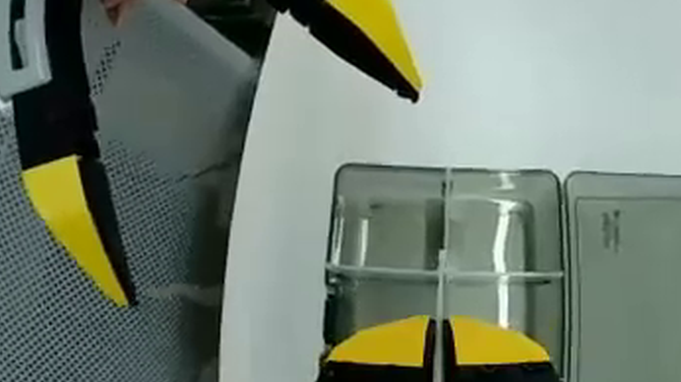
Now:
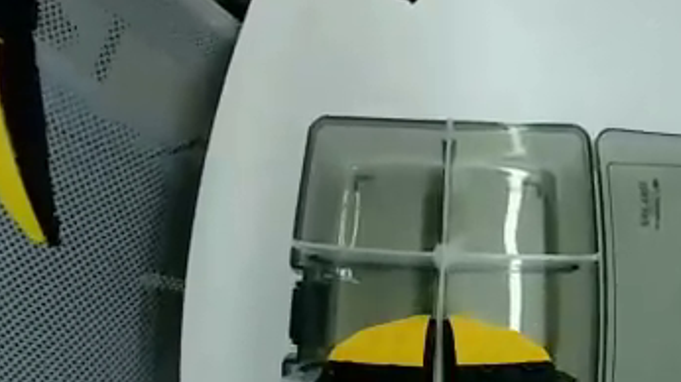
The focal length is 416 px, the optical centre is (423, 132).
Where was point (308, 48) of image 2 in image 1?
[323, 92]
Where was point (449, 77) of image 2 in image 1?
[446, 121]
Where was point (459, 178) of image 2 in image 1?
[457, 208]
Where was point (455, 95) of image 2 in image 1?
[451, 137]
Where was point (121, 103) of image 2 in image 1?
[158, 140]
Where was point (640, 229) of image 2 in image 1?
[603, 251]
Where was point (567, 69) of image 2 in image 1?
[547, 113]
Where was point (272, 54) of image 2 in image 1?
[292, 96]
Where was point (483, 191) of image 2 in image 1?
[476, 219]
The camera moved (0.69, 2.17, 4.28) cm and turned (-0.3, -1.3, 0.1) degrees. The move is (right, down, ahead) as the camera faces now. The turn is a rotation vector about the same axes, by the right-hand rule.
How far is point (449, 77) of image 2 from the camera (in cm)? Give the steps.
Match in image 1: (446, 121)
Lens distortion: small
With the camera's turn undone = (446, 121) rotated by (0.3, 1.3, -0.1) degrees = (455, 119)
Shift in y = 119 − 77 = 42 px
Pixels from centre = 119 − 132 = -13 px
Depth = (focal length × move down − pixels from centre × move ahead) ÷ shift = (416 × 2.17 − (-13) × 4.28) ÷ 42 = (902.72 − (-55.64)) ÷ 42 = 958.36 ÷ 42 = 22.8 cm
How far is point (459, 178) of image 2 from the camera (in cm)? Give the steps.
Match in image 1: (457, 208)
Lens distortion: small
With the camera's turn undone = (457, 208) rotated by (0.3, 1.3, -0.1) degrees = (467, 206)
Shift in y = 206 − 178 = 28 px
Pixels from centre = 206 − 132 = 74 px
Depth = (focal length × move down − pixels from centre × move ahead) ÷ shift = (416 × 2.17 − 74 × 4.28) ÷ 28 = (902.72 − 316.72) ÷ 28 = 586 ÷ 28 = 20.9 cm
